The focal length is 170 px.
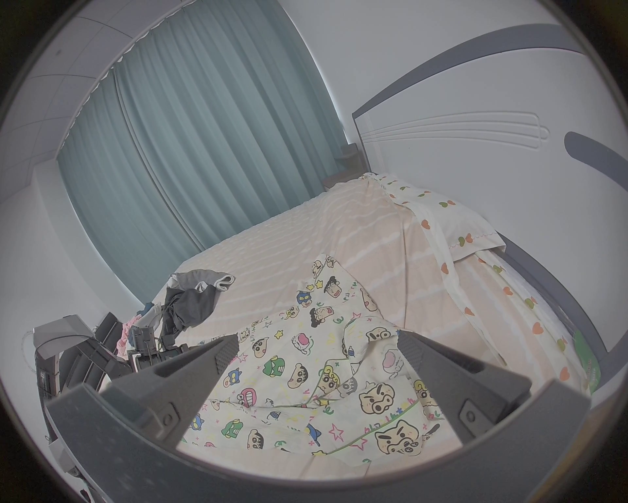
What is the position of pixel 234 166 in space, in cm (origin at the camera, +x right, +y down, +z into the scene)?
(-67.7, -73.1, 128.3)

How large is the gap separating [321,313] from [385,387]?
0.194 metres

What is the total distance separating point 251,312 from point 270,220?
894 mm

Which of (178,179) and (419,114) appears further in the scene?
(178,179)

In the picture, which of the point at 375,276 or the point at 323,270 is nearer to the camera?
the point at 375,276

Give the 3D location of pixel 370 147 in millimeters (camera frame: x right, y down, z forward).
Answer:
(355, -646, 925)

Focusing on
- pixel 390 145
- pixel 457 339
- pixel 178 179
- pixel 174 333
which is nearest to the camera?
pixel 457 339

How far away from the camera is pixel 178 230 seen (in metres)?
1.431

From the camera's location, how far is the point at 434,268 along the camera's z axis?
11.76 inches

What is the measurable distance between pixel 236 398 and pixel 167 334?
523 mm

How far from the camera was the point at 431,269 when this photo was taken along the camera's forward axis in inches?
11.82

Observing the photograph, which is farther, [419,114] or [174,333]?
[174,333]

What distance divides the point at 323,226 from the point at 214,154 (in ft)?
4.166

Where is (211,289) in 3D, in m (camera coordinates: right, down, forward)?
(-0.434, 0.158, 0.644)

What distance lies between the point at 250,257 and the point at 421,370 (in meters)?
0.862

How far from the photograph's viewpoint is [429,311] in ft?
0.857

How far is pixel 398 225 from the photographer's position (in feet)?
1.187

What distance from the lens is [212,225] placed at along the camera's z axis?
1.502m

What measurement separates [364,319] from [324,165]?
149.7cm

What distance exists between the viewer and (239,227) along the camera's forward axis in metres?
1.555

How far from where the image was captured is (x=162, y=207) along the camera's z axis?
1.291 m

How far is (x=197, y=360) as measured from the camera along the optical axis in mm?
52

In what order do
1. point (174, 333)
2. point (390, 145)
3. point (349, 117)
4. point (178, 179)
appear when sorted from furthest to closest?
point (178, 179) → point (349, 117) → point (390, 145) → point (174, 333)
